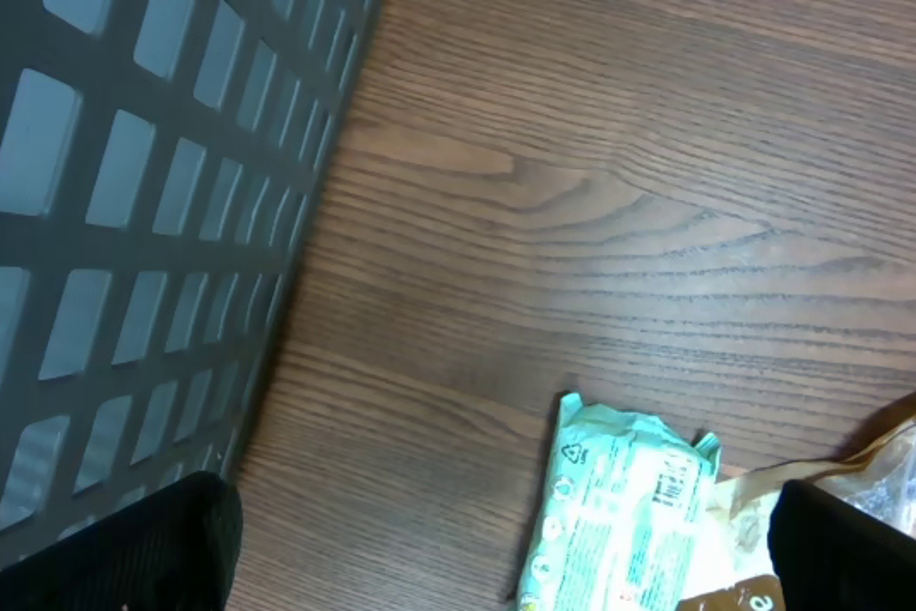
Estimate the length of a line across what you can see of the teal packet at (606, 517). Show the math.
Real size ≈ 7.1 cm
Edges: (543, 503), (693, 537)
Size in the image = sqrt((693 - 543)^2 + (537 - 503)^2) = 154 px
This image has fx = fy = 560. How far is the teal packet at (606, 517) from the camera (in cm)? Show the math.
Distance from the camera = focal length * real size / size in the image = 560 * 7.1 / 154 = 25.8 cm
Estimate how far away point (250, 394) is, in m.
0.274
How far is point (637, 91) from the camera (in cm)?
27.6
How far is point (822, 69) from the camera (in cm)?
26.9
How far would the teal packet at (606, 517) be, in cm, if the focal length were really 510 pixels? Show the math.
Distance from the camera = focal length * real size / size in the image = 510 * 7.1 / 154 = 23.5 cm
